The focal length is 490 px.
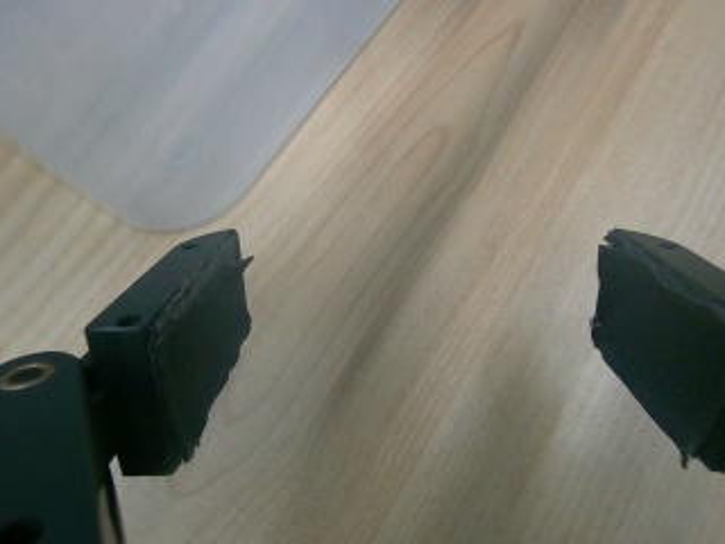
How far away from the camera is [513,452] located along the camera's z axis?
0.399ft

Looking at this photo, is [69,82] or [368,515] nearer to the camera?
[368,515]

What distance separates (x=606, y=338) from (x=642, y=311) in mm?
13

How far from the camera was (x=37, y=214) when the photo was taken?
0.531ft

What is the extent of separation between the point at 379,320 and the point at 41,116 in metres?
0.14

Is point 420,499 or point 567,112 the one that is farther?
point 567,112

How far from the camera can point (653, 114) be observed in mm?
149

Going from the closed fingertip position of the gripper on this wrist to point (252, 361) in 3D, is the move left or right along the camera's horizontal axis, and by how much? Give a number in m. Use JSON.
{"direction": "left", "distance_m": 0.046}

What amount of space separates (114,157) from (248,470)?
0.11 meters

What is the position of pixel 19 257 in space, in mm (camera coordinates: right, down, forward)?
(-106, -5, 157)

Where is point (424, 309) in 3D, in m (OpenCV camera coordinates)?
(0.018, 0.010, 0.137)

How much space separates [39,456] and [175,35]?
0.550ft

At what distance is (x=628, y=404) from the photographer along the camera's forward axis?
12.2cm

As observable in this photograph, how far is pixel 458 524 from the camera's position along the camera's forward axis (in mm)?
118

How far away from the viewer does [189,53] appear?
17.8cm

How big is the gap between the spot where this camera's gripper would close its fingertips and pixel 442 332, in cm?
2.8

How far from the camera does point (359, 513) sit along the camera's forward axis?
0.400 feet

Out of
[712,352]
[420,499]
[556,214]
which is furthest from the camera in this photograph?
[556,214]

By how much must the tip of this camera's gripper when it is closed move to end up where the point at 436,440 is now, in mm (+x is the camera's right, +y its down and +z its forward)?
(3, 41, 14)

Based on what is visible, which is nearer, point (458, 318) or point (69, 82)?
point (458, 318)

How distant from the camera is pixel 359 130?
0.522 feet

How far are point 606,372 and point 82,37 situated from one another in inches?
8.27

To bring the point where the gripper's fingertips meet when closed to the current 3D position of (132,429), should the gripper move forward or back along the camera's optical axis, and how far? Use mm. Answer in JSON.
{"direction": "back", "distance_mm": 40}

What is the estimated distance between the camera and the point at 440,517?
11.9cm

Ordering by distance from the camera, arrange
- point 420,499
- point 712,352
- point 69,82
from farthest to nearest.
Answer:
point 69,82, point 420,499, point 712,352

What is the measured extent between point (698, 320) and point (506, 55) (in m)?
0.12

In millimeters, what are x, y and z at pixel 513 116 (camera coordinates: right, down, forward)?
(48, -50, 154)
